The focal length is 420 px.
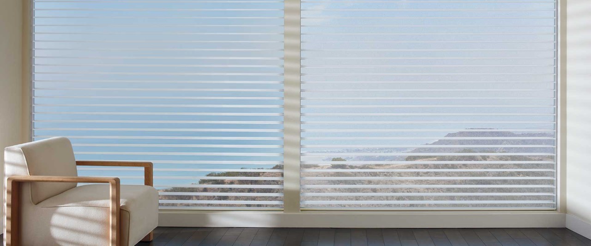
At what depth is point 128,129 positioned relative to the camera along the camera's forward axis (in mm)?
3680

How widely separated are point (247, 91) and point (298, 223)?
3.97ft

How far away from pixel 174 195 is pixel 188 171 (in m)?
0.25

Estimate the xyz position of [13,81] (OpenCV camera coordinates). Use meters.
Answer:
(-2.34, -0.34, 3.52)

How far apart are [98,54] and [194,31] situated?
86 cm

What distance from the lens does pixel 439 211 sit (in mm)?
3650

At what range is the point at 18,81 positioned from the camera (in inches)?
142

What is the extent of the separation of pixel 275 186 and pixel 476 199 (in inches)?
68.4

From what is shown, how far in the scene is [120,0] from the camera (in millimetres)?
3666

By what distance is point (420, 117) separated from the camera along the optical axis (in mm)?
3646

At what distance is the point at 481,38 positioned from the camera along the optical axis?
363 centimetres

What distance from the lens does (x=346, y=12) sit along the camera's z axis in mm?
3631

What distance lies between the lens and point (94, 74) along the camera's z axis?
366 centimetres

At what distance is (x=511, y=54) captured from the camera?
3617 mm

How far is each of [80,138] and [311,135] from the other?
201 cm

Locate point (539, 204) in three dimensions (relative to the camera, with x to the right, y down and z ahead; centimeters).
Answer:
(211, 70, 367)

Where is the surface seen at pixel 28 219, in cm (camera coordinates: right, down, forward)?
(-166, 60, 263)

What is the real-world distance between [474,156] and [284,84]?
1.75 metres
